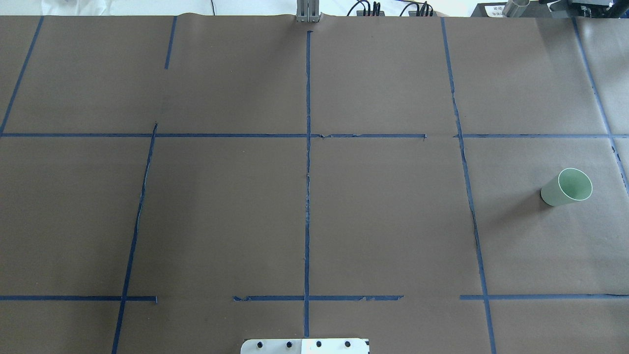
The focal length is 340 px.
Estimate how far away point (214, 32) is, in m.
1.01
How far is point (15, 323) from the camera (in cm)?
73.2
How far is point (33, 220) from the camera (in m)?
0.81
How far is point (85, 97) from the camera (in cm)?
93.1
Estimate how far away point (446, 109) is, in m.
0.93
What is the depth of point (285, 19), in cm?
102.7
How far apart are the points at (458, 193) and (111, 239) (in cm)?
83.9
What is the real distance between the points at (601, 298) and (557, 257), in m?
0.12
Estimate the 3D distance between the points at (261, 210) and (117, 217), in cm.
34.6
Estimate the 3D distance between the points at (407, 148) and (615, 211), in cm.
52.0
